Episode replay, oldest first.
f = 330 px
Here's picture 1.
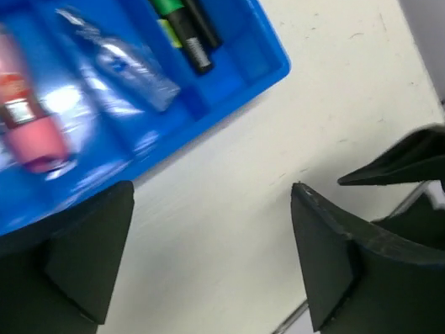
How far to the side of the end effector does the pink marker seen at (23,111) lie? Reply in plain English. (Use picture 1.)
15.5 cm to the left, roughly.
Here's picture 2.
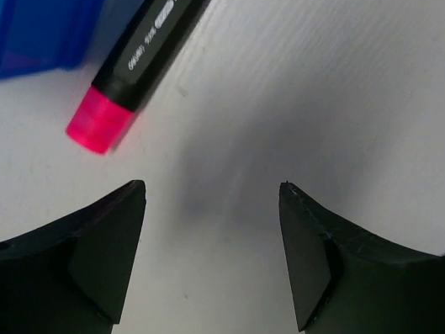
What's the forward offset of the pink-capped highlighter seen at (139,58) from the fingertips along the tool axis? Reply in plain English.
Still 5.9 cm.
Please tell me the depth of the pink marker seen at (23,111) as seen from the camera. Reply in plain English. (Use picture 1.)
The depth is 26.2 cm.
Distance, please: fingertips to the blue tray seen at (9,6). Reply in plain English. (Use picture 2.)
Around 10.0 cm to the blue tray seen at (9,6).
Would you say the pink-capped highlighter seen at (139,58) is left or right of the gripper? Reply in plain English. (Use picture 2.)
It's left for the pink-capped highlighter seen at (139,58).
